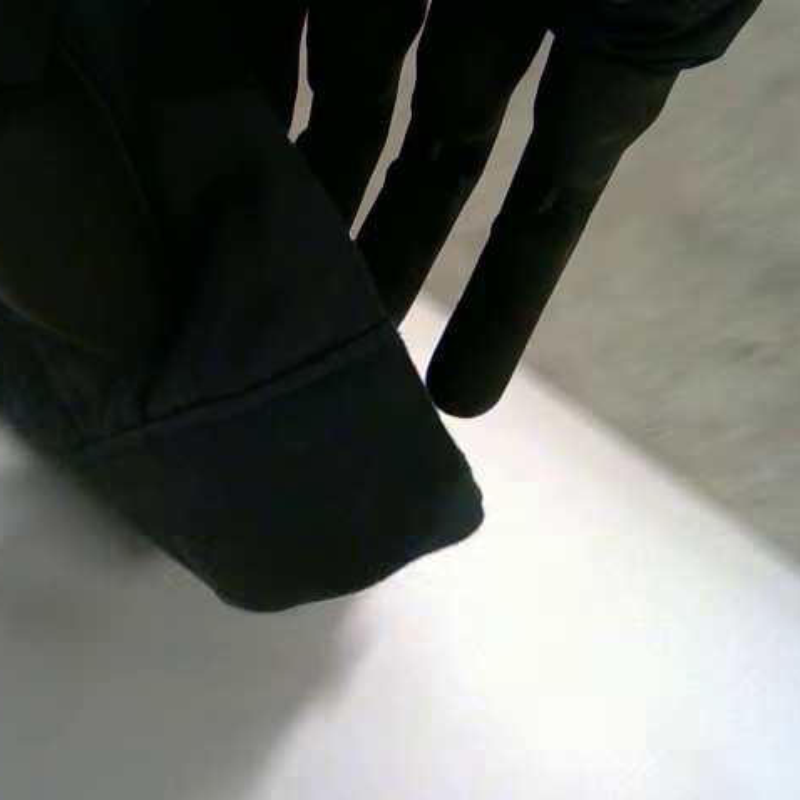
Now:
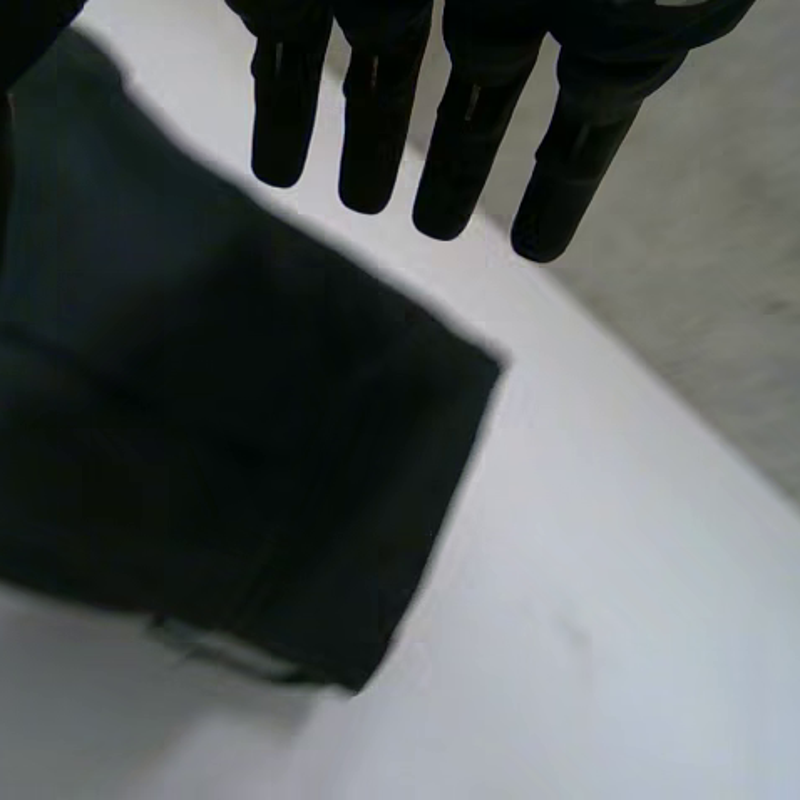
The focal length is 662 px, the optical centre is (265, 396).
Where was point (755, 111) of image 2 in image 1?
[684, 149]
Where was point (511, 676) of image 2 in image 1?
out of view
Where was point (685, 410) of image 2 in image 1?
[670, 477]
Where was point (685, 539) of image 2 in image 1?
[760, 634]
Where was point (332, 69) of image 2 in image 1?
hidden
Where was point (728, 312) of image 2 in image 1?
[695, 362]
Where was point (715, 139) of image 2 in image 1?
[649, 181]
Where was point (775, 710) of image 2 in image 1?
out of view
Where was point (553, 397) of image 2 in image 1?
[555, 470]
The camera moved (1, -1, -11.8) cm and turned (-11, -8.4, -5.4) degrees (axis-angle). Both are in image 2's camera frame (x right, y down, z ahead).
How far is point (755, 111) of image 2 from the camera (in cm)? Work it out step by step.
Match in image 1: (684, 149)
Lens distortion: small
Without the rotation = (684, 149) rotated by (11, 8.4, 5.4) degrees = (923, 5)
Parallax in x = 923 - 755 = 168 px
Pixels from centre = 923 - 265 = 658 px
Depth = (focal length * move right - pixels from centre * move ahead) / parallax = (662 * 1 - 658 * (-11.8)) / 168 = (662 - (-7764.4)) / 168 = 8426.4 / 168 = 50.2 cm
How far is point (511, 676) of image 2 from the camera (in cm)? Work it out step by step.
Match in image 1: out of view, so can't triangulate
Depth: about 26.8 cm
